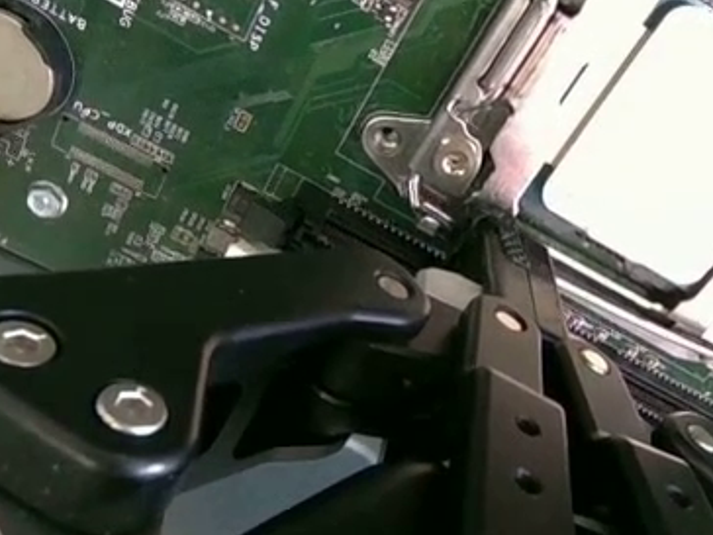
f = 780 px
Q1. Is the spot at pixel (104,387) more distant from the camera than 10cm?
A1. no

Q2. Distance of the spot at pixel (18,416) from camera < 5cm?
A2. no

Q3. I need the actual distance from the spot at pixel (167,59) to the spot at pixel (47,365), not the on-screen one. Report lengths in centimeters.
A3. 8.7cm

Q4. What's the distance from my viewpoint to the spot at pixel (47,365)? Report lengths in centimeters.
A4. 7.7cm

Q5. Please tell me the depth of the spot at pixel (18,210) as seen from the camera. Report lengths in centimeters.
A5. 16.8cm

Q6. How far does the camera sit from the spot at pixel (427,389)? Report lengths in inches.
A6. 4.4in

